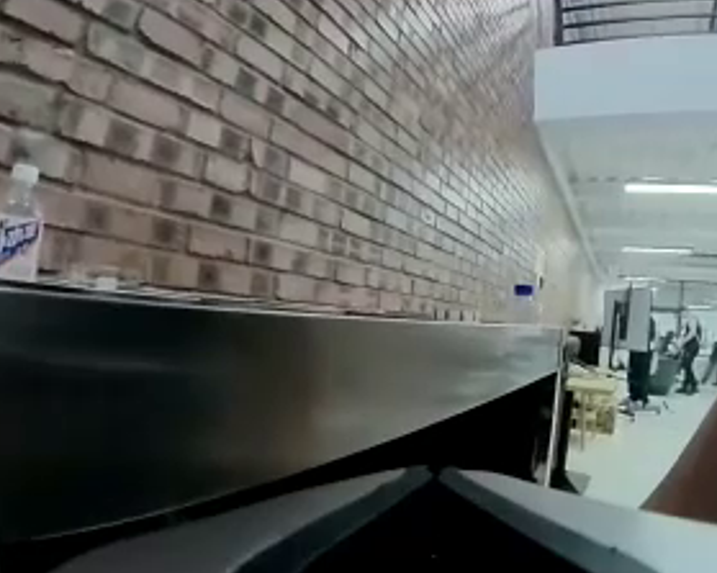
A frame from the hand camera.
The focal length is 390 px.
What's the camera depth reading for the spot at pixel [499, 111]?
72.8 inches.

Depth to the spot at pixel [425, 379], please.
10.3 inches.

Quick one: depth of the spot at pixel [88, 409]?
4.5 inches.

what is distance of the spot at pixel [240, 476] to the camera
6.2 inches.

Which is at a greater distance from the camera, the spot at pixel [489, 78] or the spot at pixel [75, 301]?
The spot at pixel [489, 78].

